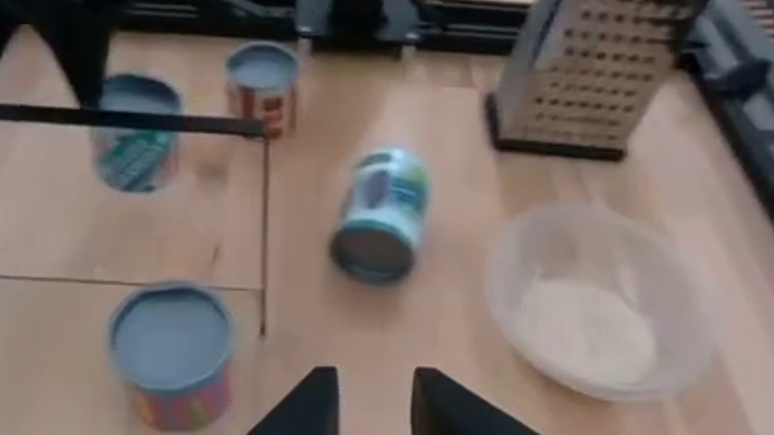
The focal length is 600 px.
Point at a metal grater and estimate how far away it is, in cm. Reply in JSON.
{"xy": [615, 12], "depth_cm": 45.2}
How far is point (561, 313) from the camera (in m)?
0.445
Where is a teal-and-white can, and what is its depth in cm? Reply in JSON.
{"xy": [380, 232], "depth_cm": 41.8}
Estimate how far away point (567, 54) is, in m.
0.481
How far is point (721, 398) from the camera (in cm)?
42.4
